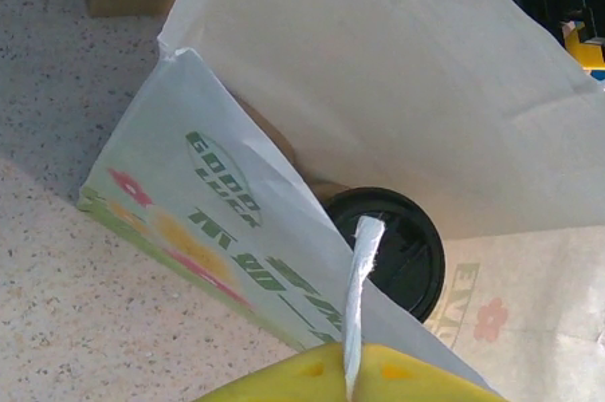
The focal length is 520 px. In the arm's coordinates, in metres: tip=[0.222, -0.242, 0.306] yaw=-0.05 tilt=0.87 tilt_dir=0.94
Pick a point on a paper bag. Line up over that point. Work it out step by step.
Paper bag: pixel (358, 35)
Spot straight below the gripper: (109, 317)
Offset right in the picture ≈ 0.071 m
Offset up in the picture ≈ 0.136 m
Picture right, in the arm's axes = (cos(yaw), sin(yaw)) = (cos(-0.05), sin(-0.05)) = (0.999, -0.050)
Picture up, in the arm's axes = (-sin(yaw), cos(yaw)) = (0.050, 0.999)
Move = offset right × picture right + offset up × picture up = 0.071 × (0.999, -0.050) + 0.136 × (0.050, 0.999) = (0.078, 0.132) m
Goal = tip + move = (0.222, -0.242) + (0.078, 0.132) = (0.300, -0.110) m
Distance to move = √(0.078² + 0.132²) = 0.153 m
Lined up to begin with (within 0.02 m)? 0.153 ≥ 0.02, so no
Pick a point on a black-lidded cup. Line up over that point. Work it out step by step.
Black-lidded cup: pixel (388, 253)
Spot straight below the gripper: (109, 317)
Offset right in the picture ≈ 0.123 m
Offset up in the picture ≈ 0.038 m
Picture right, in the arm's axes = (cos(yaw), sin(yaw)) = (cos(-0.05), sin(-0.05)) = (0.999, -0.050)
Picture up, in the arm's axes = (-sin(yaw), cos(yaw)) = (0.050, 0.999)
Move = offset right × picture right + offset up × picture up = 0.123 × (0.999, -0.050) + 0.038 × (0.050, 0.999) = (0.125, 0.032) m
Goal = tip + move = (0.222, -0.242) + (0.125, 0.032) = (0.347, -0.210) m
Distance to move = √(0.125² + 0.032²) = 0.129 m
Lined up to begin with (within 0.02 m)? 0.129 ≥ 0.02, so no
